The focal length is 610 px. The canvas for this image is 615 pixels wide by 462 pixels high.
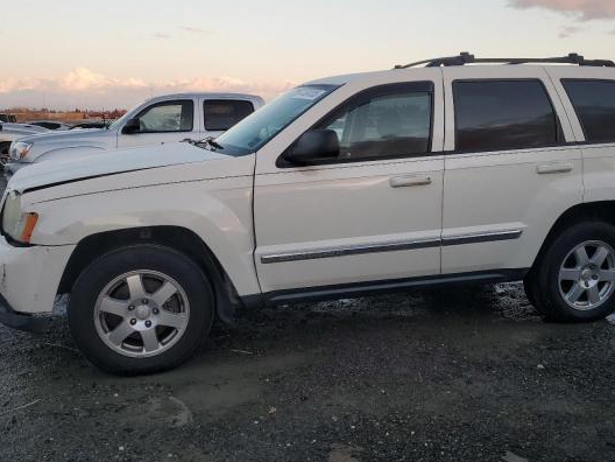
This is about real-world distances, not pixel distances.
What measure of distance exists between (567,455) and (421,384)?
0.96m

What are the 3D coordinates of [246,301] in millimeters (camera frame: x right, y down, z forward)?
(-393, 453, 3933)

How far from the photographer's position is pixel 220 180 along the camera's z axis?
12.4 ft

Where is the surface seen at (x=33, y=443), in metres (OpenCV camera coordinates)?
(-1.36, 1.05, 3.09)

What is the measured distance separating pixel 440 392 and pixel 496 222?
4.48 ft

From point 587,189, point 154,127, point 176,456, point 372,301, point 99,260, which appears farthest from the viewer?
point 154,127

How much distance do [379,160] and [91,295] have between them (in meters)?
1.98

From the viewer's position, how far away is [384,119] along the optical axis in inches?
162

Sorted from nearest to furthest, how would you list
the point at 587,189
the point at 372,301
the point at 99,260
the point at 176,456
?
the point at 176,456 < the point at 99,260 < the point at 587,189 < the point at 372,301

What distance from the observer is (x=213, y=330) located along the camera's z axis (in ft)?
15.1

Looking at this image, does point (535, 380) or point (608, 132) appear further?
point (608, 132)

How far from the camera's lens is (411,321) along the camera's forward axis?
4.72 meters

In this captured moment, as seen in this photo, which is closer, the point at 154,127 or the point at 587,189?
the point at 587,189

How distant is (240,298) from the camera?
3920 mm

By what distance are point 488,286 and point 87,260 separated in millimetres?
3636

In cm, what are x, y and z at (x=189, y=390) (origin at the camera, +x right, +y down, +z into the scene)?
(-70, 94, 363)

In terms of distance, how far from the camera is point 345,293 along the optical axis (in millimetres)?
4074

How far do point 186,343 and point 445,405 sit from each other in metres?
1.61

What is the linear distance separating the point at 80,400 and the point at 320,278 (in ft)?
5.24

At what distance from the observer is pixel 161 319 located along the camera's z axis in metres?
3.79

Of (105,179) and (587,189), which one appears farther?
(587,189)

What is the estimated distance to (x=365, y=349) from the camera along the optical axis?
13.7ft

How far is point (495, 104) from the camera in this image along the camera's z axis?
4.32m
